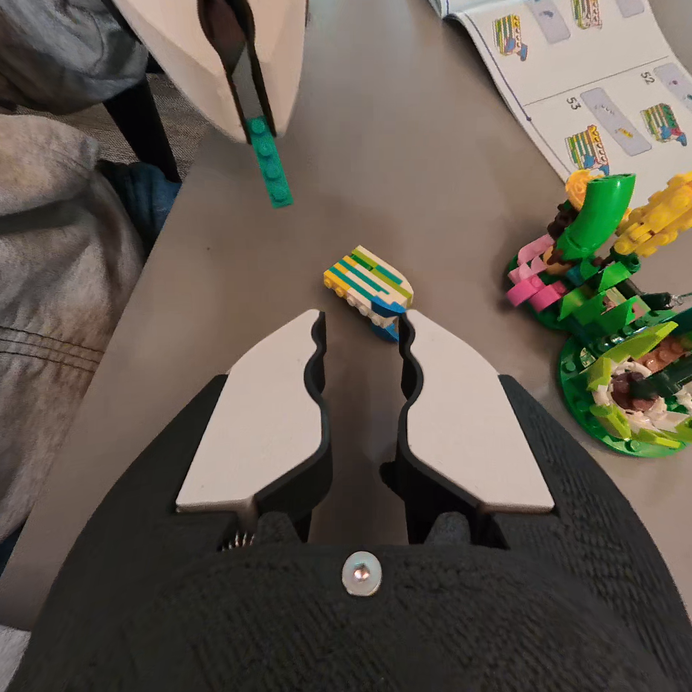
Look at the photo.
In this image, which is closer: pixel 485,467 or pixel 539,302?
Pixel 485,467.
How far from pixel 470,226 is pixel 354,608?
184 mm.
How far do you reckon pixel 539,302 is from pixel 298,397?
129 mm.
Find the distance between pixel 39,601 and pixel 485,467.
181 mm.
